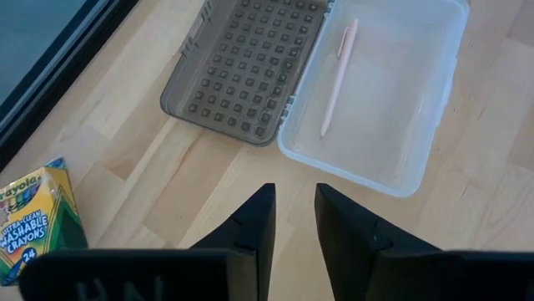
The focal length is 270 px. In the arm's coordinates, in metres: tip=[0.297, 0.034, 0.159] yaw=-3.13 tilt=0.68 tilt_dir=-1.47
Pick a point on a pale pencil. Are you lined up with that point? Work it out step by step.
Pale pencil: at (349, 37)
Where the gripper would land if it went straight down: (293, 227)
Offset right in the picture: about 0.070 m
Offset up in the picture: about 0.210 m
Picture right, in the arm's axes = (cos(yaw), sin(yaw)) = (cos(-3.13), sin(-3.13)) = (-1.000, -0.012)
Picture up, in the arm's axes = (-sin(yaw), cos(yaw)) = (0.012, -1.000)
Move = offset right * picture right + offset up * picture up = 0.070 * (-1.000, -0.012) + 0.210 * (0.012, -1.000) = (-0.067, -0.211) m
Target = tip + move = (0.297, 0.034) + (-0.067, -0.211) = (0.230, -0.177) m
Length of the move = sqrt((-0.067)^2 + (-0.211)^2) = 0.221 m
Lined up (within 0.02 m)? 0.221 >= 0.02, so no
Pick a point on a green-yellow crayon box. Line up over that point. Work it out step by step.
Green-yellow crayon box: at (42, 229)
Where the gripper would land if it went straight down: (293, 227)
Offset right in the picture: about -0.252 m
Offset up in the picture: about -0.002 m
Picture right, in the arm's axes = (cos(yaw), sin(yaw)) = (cos(-3.13), sin(-3.13)) = (-1.000, -0.012)
Picture up, in the arm's axes = (-sin(yaw), cos(yaw)) = (0.012, -1.000)
Move = offset right * picture right + offset up * picture up = -0.252 * (-1.000, -0.012) + (-0.002) * (0.012, -1.000) = (0.252, 0.005) m
Target = tip + move = (0.297, 0.034) + (0.252, 0.005) = (0.549, 0.039) m
Length of the move = sqrt(0.252^2 + 0.005^2) = 0.252 m
Lined up before moving (within 0.02 m)? 0.252 >= 0.02, so no
